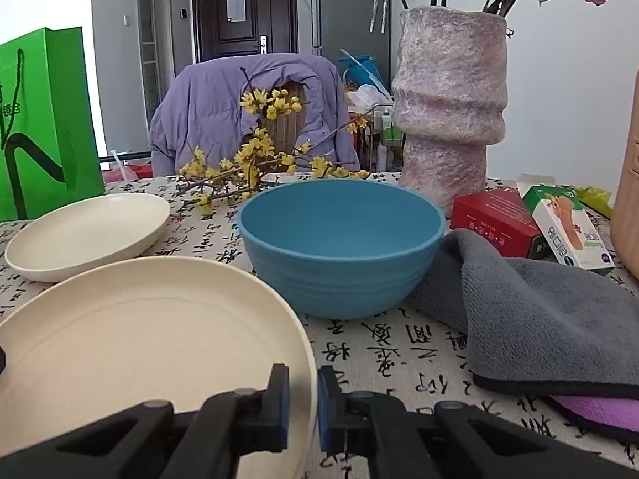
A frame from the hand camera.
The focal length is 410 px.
- the grey cloth at (547, 329) compared to the green bag, nearer: the grey cloth
- width of the large blue bowl at (335, 259) in scene: 0.12 metres
